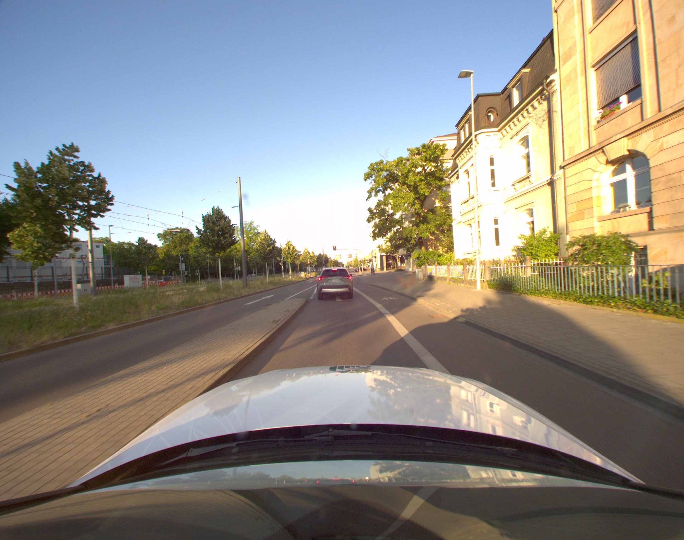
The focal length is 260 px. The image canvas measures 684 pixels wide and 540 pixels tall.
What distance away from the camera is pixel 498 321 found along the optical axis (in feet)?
20.6

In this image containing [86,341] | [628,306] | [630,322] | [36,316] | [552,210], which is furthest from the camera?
[552,210]

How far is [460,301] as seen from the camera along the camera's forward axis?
30.8 ft

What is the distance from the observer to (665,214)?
7956mm

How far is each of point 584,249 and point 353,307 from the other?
7.43m

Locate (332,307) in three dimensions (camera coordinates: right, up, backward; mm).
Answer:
(-588, -1570, -10496)

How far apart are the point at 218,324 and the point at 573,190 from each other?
1515 centimetres

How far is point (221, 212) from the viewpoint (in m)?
18.4

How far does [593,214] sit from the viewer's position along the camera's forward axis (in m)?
10.3

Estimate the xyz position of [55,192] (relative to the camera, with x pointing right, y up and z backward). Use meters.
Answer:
(-9.12, 2.34, -8.00)

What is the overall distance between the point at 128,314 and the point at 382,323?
32.0 feet

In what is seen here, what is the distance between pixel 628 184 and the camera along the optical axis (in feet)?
35.9

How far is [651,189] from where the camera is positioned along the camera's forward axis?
8.26 metres

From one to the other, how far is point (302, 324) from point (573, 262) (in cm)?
815

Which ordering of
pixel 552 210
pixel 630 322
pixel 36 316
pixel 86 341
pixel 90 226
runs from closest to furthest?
pixel 630 322, pixel 86 341, pixel 36 316, pixel 90 226, pixel 552 210

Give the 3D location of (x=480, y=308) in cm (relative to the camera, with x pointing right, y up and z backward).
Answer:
(406, -121, -780)

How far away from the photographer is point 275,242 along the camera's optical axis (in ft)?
94.5

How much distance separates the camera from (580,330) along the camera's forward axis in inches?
196

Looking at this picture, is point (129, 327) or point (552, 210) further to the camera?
point (552, 210)

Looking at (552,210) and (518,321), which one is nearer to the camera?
(518,321)

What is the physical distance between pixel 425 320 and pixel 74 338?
9.03m

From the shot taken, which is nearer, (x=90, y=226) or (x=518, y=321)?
(x=518, y=321)

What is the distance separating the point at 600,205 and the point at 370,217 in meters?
19.3
